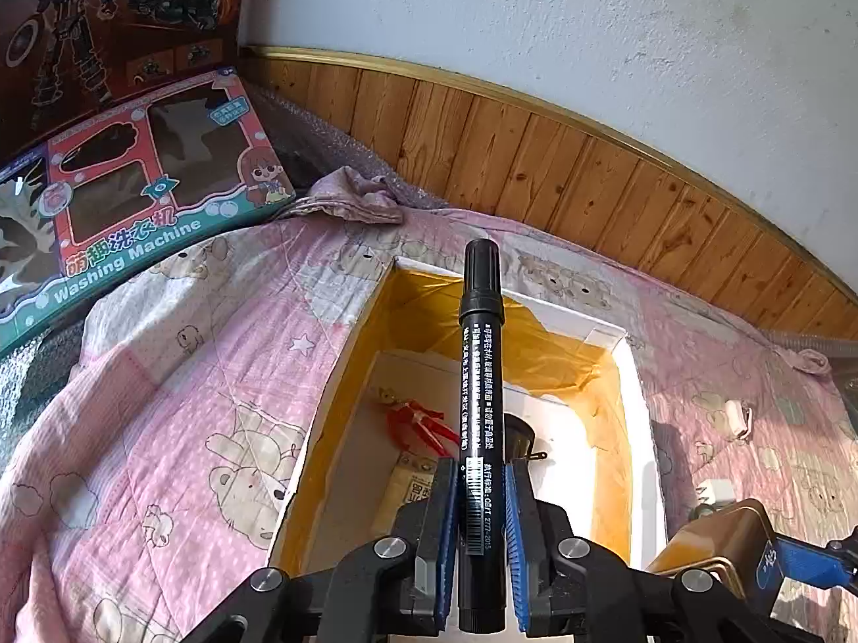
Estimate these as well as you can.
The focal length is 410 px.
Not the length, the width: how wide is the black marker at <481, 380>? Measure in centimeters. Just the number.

1.3

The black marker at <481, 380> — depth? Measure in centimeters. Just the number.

12.8

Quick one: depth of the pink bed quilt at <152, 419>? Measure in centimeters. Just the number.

28.0

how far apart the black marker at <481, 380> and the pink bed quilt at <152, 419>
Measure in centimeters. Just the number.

34.2

